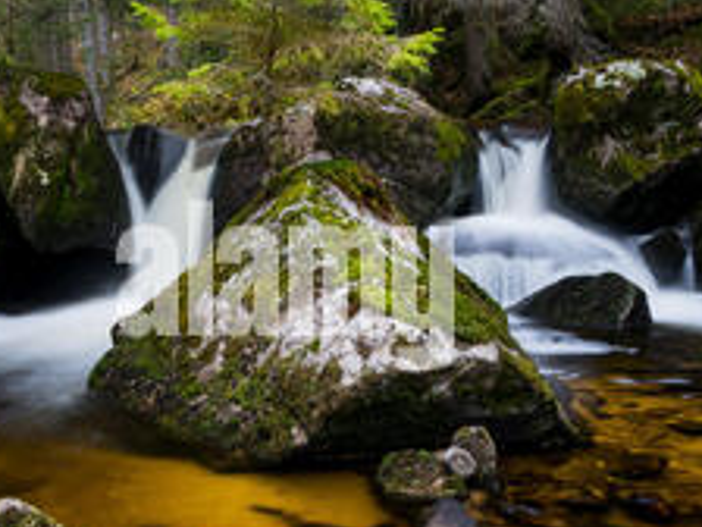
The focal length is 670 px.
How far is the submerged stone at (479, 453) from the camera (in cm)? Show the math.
Endpoints: (461, 426), (499, 487)
True size ≈ 38.1 cm
Size in the image = √((499 - 461)² + (487 - 426)²) = 72 px
Distance = focal length · true size / size in the image = 670 · 38.1 / 72 = 354.5 cm
